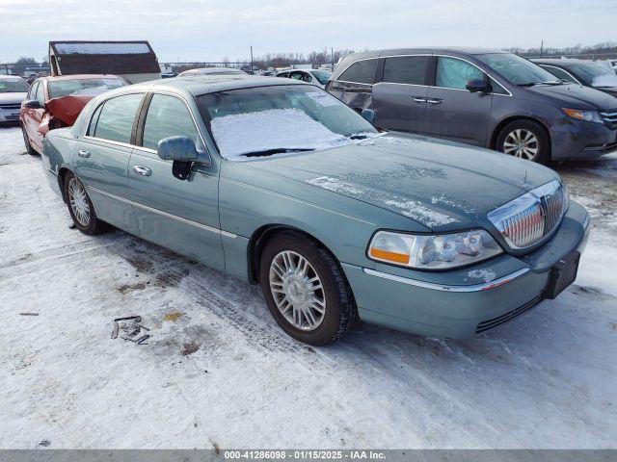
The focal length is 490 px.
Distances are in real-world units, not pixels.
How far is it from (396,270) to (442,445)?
78 cm

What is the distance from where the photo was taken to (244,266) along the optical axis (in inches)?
122

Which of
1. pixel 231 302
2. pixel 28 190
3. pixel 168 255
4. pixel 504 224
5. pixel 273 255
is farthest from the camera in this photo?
pixel 28 190

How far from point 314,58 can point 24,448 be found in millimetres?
77480

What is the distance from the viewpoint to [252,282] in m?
3.16

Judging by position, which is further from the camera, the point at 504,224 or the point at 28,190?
the point at 28,190

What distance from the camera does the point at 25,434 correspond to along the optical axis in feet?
7.54

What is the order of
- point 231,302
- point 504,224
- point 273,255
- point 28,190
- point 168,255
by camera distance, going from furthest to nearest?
point 28,190 > point 168,255 > point 231,302 > point 273,255 > point 504,224

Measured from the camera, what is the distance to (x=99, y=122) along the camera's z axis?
436 cm

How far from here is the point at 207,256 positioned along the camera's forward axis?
334cm

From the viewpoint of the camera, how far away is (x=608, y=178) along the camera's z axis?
6289mm

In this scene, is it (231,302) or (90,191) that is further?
(90,191)

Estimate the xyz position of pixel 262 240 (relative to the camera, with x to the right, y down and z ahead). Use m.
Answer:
(-0.28, 0.06, 2.98)

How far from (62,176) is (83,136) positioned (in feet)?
2.31

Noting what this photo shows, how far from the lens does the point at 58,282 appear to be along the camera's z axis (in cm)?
388

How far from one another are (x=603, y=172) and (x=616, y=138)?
484 millimetres

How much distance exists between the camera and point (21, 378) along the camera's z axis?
270 centimetres

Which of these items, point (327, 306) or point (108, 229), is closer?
point (327, 306)

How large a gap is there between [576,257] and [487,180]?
635 millimetres

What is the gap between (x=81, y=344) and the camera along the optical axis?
3010 mm

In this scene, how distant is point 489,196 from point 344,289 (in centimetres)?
90

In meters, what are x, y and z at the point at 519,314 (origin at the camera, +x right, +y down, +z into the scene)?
(1.05, 0.42, 2.47)

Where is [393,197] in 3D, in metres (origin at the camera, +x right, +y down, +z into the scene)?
(0.43, -0.17, 2.51)
